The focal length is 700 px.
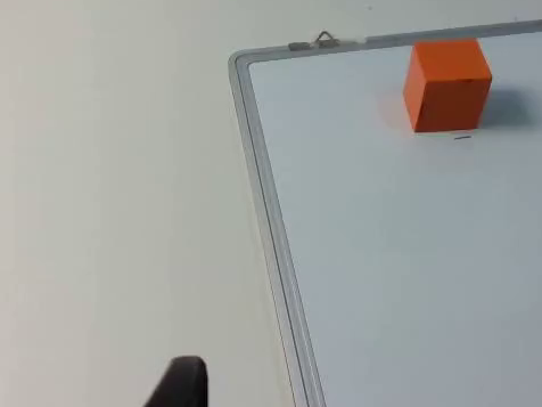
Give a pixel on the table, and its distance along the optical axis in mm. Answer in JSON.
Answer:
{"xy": [43, 204], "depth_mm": 513}

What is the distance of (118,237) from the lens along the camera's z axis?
494 mm

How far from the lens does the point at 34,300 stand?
1.502 ft

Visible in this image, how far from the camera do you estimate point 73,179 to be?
0.530m

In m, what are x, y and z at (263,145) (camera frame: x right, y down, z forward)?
(-0.006, -0.046, 0.554)

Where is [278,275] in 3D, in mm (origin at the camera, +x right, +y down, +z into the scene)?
(5, 49, 472)

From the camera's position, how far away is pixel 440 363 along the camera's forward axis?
429mm

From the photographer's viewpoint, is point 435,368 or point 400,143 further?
point 400,143

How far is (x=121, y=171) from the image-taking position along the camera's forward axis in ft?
1.760

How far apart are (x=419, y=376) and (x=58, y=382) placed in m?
0.217

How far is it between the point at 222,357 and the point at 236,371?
1.3 cm

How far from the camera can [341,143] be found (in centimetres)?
55.4

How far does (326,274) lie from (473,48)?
0.212 m

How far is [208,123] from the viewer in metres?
0.574

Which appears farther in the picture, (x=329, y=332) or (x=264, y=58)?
(x=264, y=58)

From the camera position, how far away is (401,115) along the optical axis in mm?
576

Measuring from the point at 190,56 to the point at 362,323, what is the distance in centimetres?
31.1

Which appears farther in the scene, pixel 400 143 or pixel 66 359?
pixel 400 143
